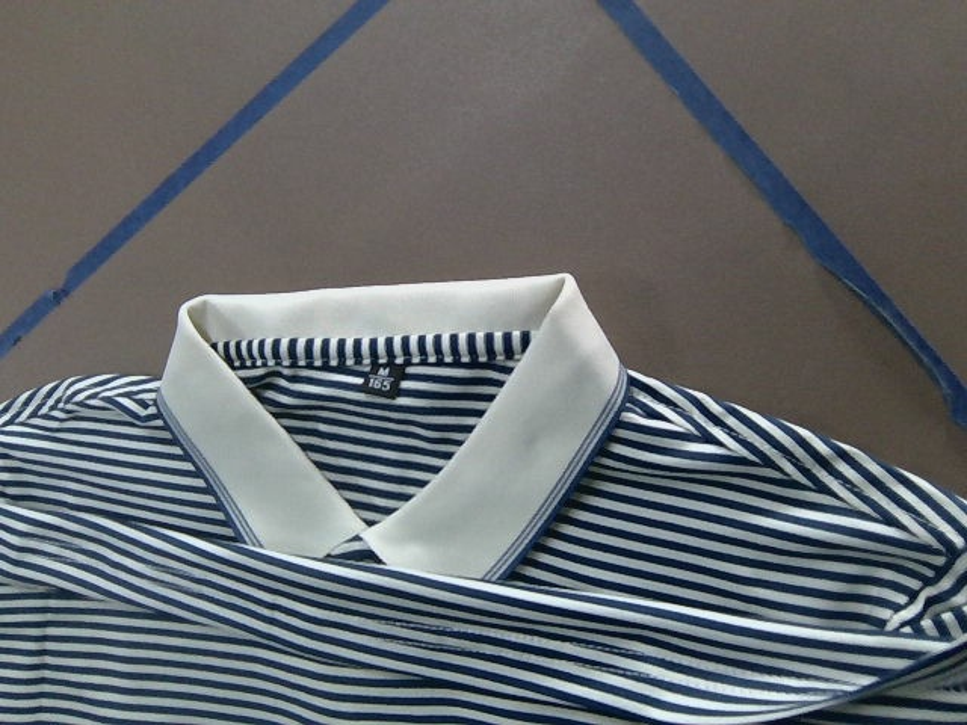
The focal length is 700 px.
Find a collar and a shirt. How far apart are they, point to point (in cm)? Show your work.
Collar: pixel (475, 520), depth: about 26.2 cm
Shirt: pixel (395, 502), depth: about 27.4 cm
Offset across the image: about 3.2 cm
Depth offset = 27.4 - 26.2 = 1.2 cm
Distance = sqrt(offset across the image^2 + depth offset^2) = sqrt(3.2^2 + 1.2^2) = 3.4 cm
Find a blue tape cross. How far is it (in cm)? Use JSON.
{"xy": [793, 210], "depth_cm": 24.0}
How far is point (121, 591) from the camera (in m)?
0.289
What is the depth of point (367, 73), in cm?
28.6
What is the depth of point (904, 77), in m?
0.233
